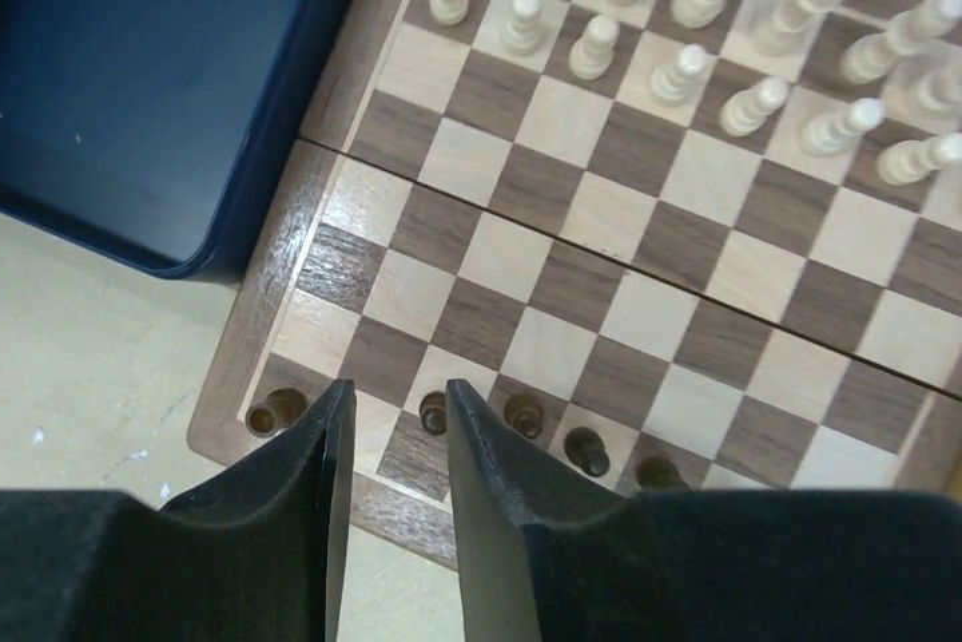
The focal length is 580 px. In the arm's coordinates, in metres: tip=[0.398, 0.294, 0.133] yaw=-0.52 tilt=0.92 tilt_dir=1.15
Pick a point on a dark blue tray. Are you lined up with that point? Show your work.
Dark blue tray: at (102, 114)
Spot straight below the gripper: (431, 370)
Gap right in the image ≈ -0.159 m
Gap up in the image ≈ 0.121 m
Image right, in the arm's axes = (cos(yaw), sin(yaw)) = (cos(-0.52), sin(-0.52)) = (0.868, -0.497)
Image up, in the arm's axes = (-sin(yaw), cos(yaw)) = (0.497, 0.868)
Move = gap right × image right + gap up × image up = -0.159 × (0.868, -0.497) + 0.121 × (0.497, 0.868) = (-0.078, 0.184) m
Goal = tip + move = (0.398, 0.294) + (-0.078, 0.184) = (0.320, 0.478) m
Length of the move = √((-0.078)² + 0.184²) = 0.200 m
Lined up (within 0.02 m)? 0.200 ≥ 0.02, so no
